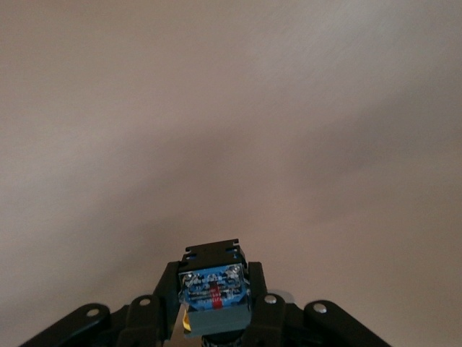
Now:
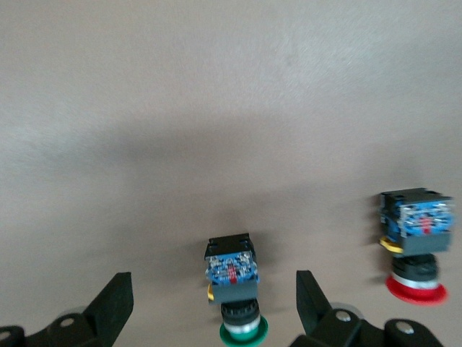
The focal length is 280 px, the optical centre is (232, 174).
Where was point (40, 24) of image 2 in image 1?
[261, 35]
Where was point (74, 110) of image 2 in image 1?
[283, 90]
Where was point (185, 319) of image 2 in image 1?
[361, 231]
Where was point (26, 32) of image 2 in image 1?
[252, 42]
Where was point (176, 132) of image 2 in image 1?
[353, 93]
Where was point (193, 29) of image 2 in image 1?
[363, 20]
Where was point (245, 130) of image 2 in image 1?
[401, 84]
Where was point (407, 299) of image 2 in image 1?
out of view
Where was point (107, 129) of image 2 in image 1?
[306, 100]
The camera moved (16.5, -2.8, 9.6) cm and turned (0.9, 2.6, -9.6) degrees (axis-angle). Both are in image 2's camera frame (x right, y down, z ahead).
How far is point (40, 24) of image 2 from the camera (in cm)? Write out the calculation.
Same point in image 1: (261, 35)
Lens distortion: small
With the camera's turn undone = (261, 35) rotated by (-0.9, -2.6, 9.6) degrees = (270, 47)
Parallax in x = 270 − 40 = 230 px
Pixels from centre = 270 − 232 = 38 px
Depth = (focal length × move right − pixels from centre × move ahead) ÷ parallax = (280 × 16.5 − 38 × 9.6) ÷ 230 = (4620 − 364.8) ÷ 230 = 4255.2 ÷ 230 = 18.5 cm
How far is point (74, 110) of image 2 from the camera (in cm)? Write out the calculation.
Same point in image 1: (283, 90)
Lens distortion: small
With the camera's turn undone = (283, 90) rotated by (-0.9, -2.6, 9.6) degrees = (283, 104)
Parallax in x = 283 − 74 = 209 px
Pixels from centre = 283 − 232 = 51 px
Depth = (focal length × move right − pixels from centre × move ahead) ÷ parallax = (280 × 16.5 − 51 × 9.6) ÷ 209 = (4620 − 489.6) ÷ 209 = 4130.4 ÷ 209 = 19.8 cm
